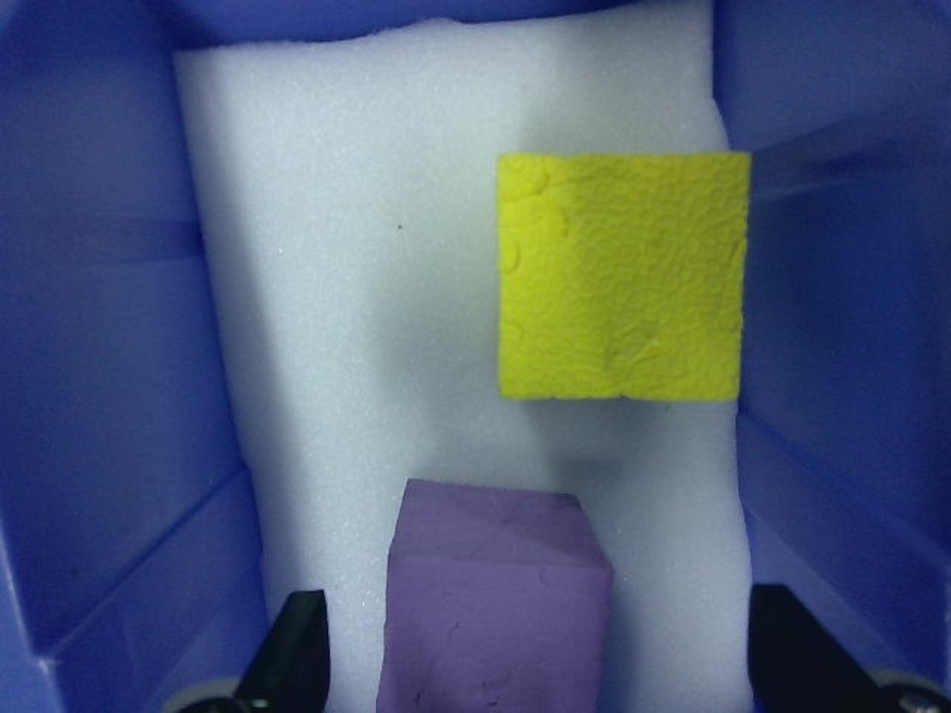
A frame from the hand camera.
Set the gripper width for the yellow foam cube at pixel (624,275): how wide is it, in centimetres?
5.8 cm
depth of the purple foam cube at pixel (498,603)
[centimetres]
18.5 cm
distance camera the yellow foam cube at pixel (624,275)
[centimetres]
16.7 cm
